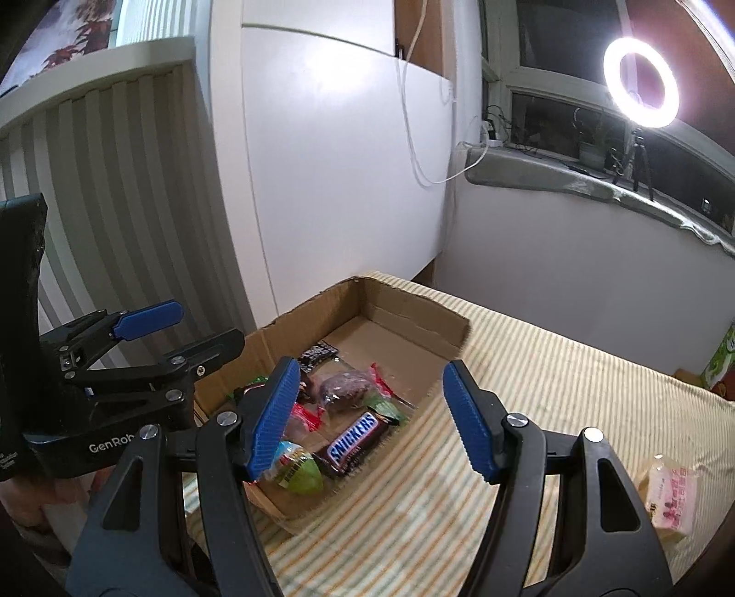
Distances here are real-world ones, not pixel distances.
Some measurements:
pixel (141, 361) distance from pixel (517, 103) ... 167.3 cm.
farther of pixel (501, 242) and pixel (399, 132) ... Pixel (501, 242).
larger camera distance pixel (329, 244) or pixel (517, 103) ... Pixel (517, 103).
